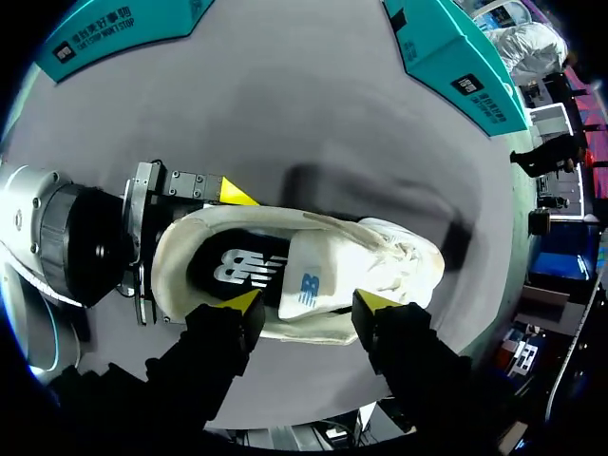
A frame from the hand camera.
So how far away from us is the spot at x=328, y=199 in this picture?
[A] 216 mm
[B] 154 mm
[A] 216 mm
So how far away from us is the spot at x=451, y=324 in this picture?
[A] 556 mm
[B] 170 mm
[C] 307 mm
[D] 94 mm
[C] 307 mm
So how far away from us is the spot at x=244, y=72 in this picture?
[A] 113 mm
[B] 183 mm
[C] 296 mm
[B] 183 mm
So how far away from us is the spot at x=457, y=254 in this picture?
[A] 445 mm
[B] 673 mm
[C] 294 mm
[C] 294 mm
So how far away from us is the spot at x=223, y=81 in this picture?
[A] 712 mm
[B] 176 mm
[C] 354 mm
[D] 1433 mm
[B] 176 mm
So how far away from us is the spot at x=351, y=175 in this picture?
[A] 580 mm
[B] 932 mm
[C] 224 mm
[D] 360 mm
[C] 224 mm
